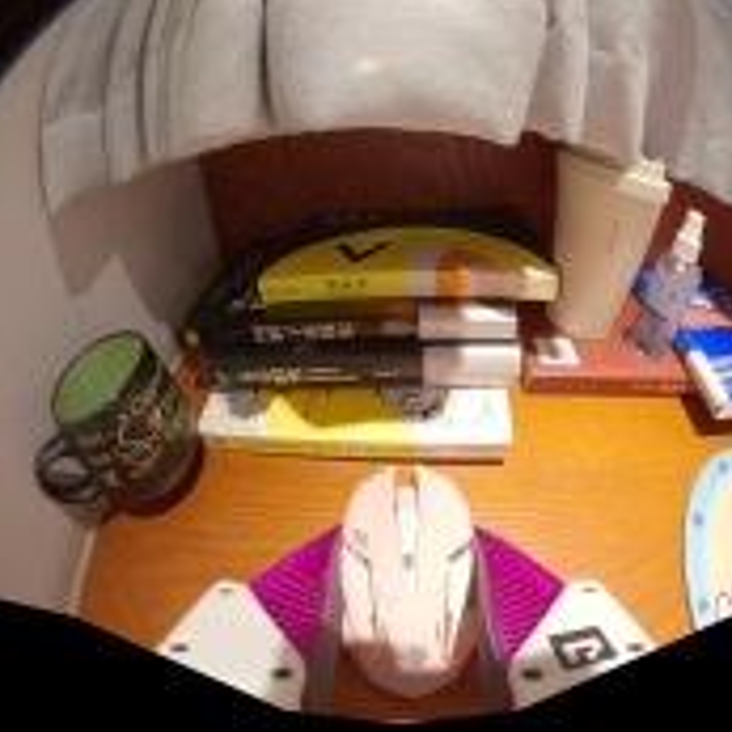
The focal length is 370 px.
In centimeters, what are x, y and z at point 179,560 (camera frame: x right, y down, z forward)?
(-12.2, 12.0, 18.9)

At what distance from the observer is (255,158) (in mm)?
322

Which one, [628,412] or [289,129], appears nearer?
[289,129]

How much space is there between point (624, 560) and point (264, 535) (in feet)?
0.721

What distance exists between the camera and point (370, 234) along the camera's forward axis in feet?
0.951

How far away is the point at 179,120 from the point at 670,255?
1.046 ft

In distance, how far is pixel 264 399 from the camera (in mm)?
254

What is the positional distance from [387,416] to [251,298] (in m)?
0.135

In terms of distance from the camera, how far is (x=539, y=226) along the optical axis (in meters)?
0.329

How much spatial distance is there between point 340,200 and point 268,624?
14.02 inches

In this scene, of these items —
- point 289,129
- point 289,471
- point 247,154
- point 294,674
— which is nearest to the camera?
point 294,674

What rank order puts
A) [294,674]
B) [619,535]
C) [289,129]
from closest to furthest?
[294,674], [289,129], [619,535]

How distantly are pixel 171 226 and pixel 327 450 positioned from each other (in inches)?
10.36

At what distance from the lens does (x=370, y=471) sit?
0.755 feet

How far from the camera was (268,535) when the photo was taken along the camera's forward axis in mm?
202

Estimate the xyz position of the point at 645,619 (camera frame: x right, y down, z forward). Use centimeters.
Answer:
(15.5, 14.4, 12.3)

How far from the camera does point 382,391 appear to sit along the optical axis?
0.244 meters

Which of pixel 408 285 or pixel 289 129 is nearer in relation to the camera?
pixel 289 129

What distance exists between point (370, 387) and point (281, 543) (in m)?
0.116

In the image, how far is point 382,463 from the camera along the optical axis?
23.3cm

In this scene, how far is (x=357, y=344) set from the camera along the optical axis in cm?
23.8

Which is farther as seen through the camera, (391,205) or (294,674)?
(391,205)

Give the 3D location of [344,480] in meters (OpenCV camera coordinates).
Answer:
(-0.014, 0.072, 0.226)
